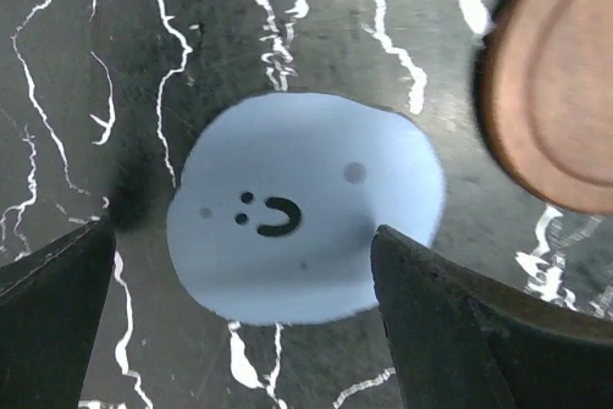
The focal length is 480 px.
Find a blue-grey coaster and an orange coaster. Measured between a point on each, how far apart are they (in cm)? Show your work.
Blue-grey coaster: pixel (293, 178), depth ≈ 14.8 cm
Orange coaster: pixel (564, 60), depth ≈ 12.8 cm
Difference in the image plane ≈ 7.8 cm
Depth difference = 14.8 - 12.8 = 2.0 cm
Straight-line distance = √(difference in the image plane² + depth difference²) = √(7.8² + 2.0²) = 8.1 cm
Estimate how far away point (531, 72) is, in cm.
12.9
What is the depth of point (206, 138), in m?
0.143
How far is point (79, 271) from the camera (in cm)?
12.1
